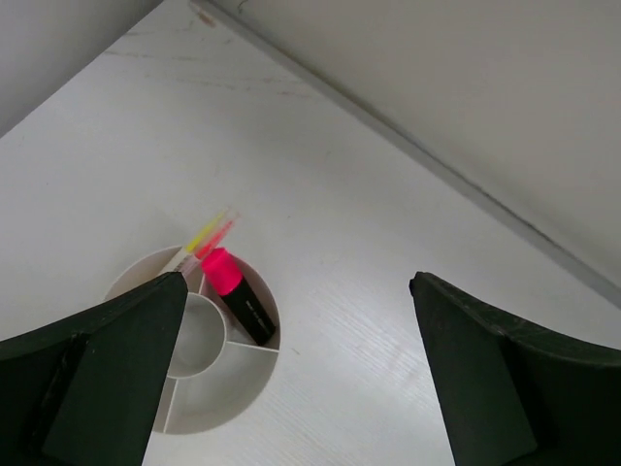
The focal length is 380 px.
With respect to the gripper tips, the lateral displacement of the round white tray seen at (197, 403) is 9 cm left.
The arm's lateral step to align the jaws with the pink-capped highlighter seen at (220, 269) is 7 cm left.
The approach depth from the fingertips to the pink-capped highlighter seen at (220, 269) is about 9 cm.
